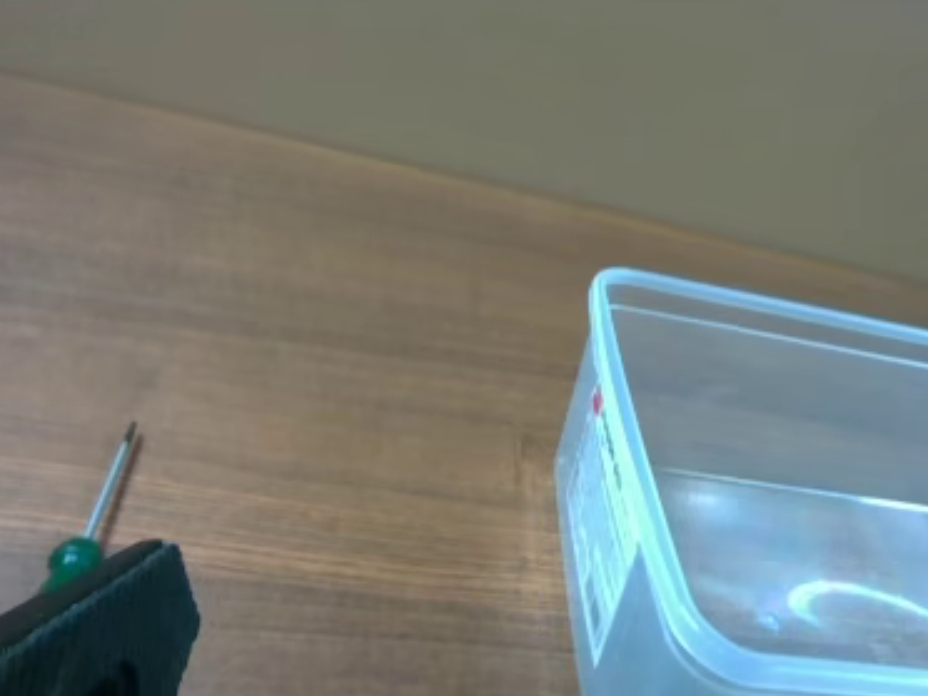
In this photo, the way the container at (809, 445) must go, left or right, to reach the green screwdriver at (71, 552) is left.
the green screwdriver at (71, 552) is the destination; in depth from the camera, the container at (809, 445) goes closer
